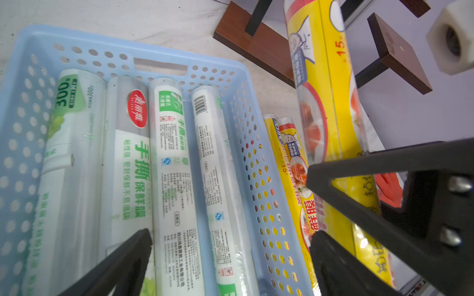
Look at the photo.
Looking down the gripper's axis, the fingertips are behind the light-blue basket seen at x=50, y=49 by six inches.
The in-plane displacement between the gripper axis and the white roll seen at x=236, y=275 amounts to zero inches to the right and five inches down.
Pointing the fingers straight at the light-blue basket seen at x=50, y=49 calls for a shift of eight inches to the left and four inches up.
